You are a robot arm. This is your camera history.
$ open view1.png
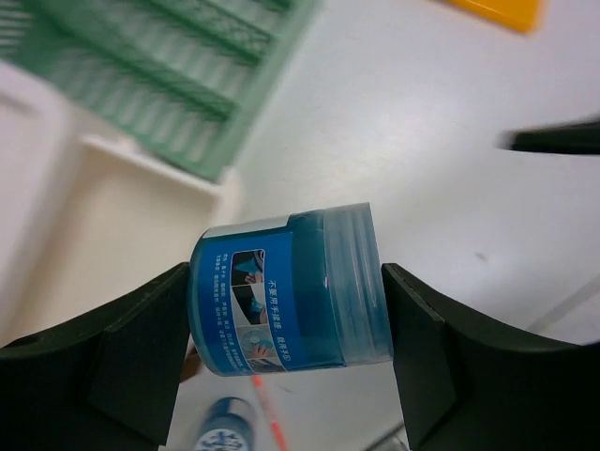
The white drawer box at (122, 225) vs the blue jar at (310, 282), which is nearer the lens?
the blue jar
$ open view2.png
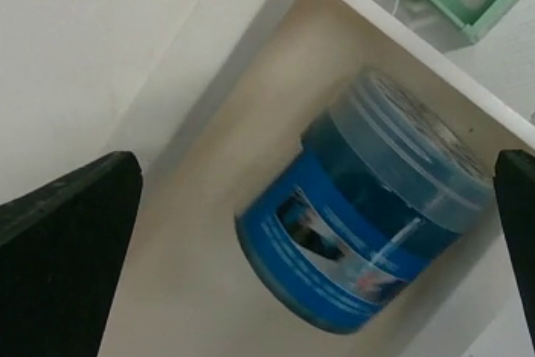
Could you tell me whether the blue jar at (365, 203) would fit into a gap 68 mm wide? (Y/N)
Y
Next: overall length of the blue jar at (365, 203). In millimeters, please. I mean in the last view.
77 mm
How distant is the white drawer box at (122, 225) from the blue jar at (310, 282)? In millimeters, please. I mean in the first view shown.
214 mm
